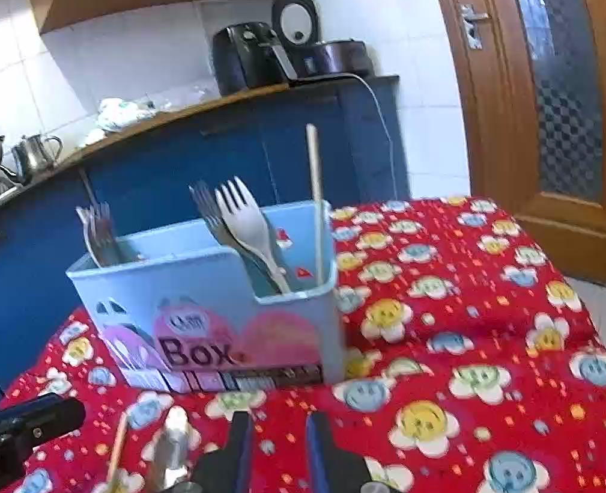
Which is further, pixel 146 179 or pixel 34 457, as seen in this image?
pixel 146 179

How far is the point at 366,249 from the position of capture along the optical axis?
1.299ft

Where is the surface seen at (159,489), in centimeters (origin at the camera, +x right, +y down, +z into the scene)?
(-8.2, 13.5, 16.4)

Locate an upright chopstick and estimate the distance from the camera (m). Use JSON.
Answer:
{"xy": [316, 199], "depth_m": 0.243}

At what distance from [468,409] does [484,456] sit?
0.111 ft

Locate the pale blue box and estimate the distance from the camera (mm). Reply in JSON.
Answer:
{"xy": [217, 320], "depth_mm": 221}

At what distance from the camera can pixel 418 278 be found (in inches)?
12.67

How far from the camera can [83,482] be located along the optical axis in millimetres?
179

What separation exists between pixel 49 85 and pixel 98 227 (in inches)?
42.75

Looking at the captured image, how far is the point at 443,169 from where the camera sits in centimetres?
146.1

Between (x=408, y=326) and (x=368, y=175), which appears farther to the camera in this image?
(x=368, y=175)

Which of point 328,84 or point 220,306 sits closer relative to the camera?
point 220,306

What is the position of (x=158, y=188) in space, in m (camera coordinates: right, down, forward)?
(-0.317, -0.140, 0.775)

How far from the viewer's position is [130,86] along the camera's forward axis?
3.753ft

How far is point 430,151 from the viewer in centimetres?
146.7

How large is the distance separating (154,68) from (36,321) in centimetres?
102.2

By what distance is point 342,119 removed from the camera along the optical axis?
120.9cm

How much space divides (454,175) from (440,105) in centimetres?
29.6

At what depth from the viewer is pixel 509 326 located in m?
0.25

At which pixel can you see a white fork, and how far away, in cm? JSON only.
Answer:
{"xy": [247, 223], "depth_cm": 25.4}
